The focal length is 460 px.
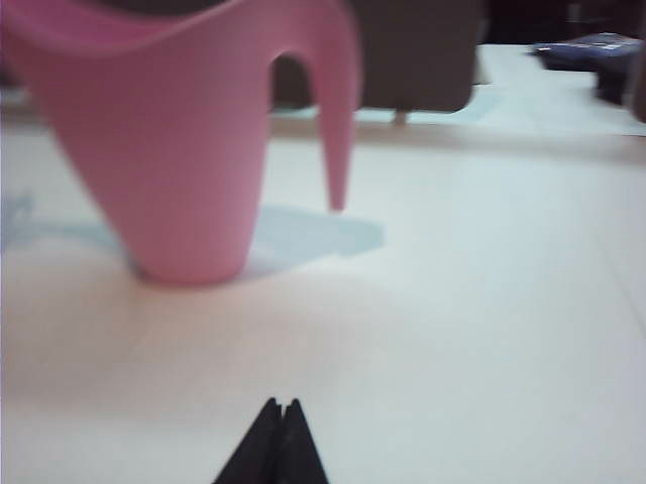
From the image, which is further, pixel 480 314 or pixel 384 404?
pixel 480 314

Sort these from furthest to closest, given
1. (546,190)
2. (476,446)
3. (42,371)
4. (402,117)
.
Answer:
(402,117)
(546,190)
(42,371)
(476,446)

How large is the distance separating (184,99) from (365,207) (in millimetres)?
245

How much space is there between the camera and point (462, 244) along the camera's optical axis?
1.345 ft

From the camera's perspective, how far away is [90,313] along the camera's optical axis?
13.06 inches

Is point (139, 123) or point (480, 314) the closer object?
point (139, 123)

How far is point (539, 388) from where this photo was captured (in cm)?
27.4

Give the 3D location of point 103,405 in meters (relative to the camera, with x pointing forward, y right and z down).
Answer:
(0.262, -0.128, 0.094)

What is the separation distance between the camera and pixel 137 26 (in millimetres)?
323

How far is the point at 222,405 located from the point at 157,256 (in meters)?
0.13

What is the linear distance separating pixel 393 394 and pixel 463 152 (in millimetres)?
411

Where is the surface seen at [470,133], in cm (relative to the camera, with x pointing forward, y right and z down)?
(65.9, 20.4, -15.3)

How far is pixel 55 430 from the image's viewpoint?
0.25 meters

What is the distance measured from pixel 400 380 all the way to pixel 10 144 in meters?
0.63

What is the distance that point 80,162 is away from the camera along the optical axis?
289mm

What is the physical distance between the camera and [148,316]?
329 millimetres

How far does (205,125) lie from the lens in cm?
27.7

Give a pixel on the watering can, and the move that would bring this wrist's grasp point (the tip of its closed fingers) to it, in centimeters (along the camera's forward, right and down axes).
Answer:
(171, 152), offset (18.5, -8.7, -9.1)
